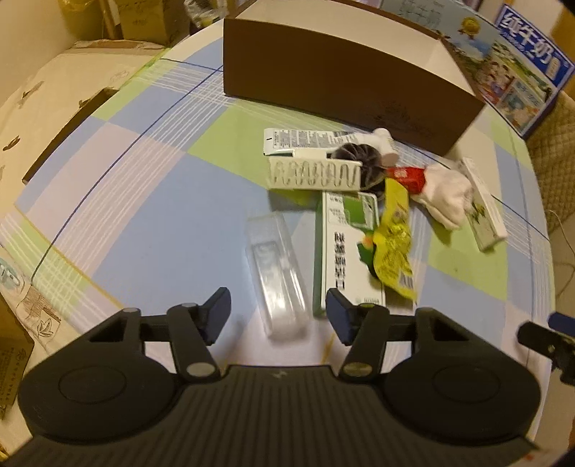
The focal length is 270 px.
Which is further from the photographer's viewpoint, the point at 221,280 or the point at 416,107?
the point at 416,107

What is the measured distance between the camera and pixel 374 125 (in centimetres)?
33.3

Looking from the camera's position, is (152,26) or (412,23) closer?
(412,23)

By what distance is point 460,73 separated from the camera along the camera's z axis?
295 millimetres

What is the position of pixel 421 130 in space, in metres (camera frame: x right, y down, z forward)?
(0.196, -0.135, 0.317)

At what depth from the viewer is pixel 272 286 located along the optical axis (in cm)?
22.9

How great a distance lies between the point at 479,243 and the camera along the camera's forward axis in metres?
0.28

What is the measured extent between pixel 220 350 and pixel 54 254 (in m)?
0.20

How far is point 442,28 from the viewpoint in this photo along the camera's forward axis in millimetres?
382

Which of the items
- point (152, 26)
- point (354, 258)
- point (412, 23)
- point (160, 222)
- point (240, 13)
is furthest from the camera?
point (152, 26)

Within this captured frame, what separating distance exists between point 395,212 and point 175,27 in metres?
1.26

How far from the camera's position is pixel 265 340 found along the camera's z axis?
0.675 ft

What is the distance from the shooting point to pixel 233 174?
27.9 cm

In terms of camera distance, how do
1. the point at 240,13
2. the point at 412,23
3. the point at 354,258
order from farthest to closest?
the point at 412,23, the point at 240,13, the point at 354,258

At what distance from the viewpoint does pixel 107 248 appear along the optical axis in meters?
0.22

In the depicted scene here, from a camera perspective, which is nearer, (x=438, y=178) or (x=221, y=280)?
(x=221, y=280)

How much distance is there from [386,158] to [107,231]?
324 mm

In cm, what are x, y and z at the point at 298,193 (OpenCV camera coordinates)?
(1.9, -3.6, 27.6)

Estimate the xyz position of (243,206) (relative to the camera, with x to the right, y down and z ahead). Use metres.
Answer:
(-0.036, -0.022, 0.263)

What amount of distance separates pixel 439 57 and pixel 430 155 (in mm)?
228

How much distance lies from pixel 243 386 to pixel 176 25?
1.35 meters

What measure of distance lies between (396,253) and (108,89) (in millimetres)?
767

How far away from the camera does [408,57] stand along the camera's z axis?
1.369ft
